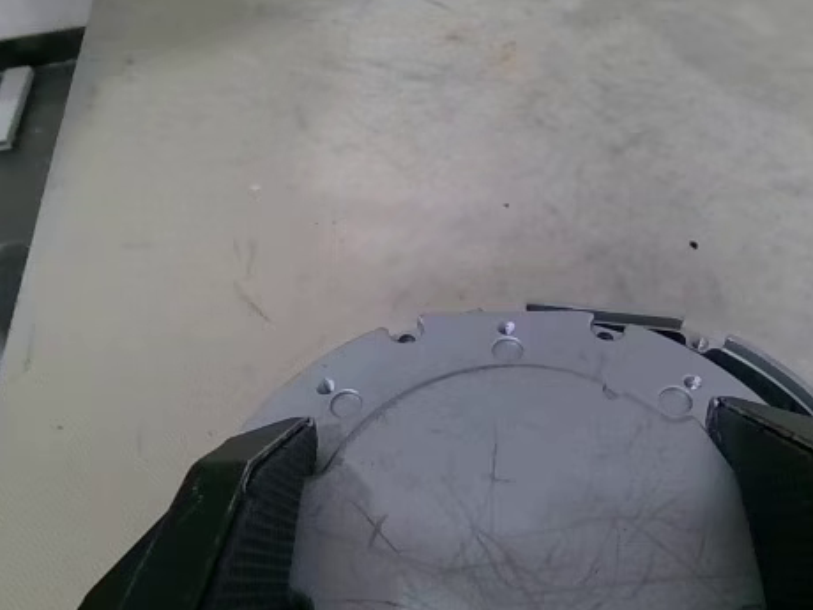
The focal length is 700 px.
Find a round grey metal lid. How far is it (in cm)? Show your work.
Location: (524, 573)
Opposite edges: (295, 560), (747, 544)
Apparent size = √((747 − 295)² + (560 − 544)²) = 452 px
True size ≈ 5.7 cm
Distance from the camera = focal length × true size / apparent size = 700 × 5.7 / 452 = 8.8 cm
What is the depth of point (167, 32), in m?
0.22
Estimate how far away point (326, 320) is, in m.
0.15
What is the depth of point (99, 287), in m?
0.16
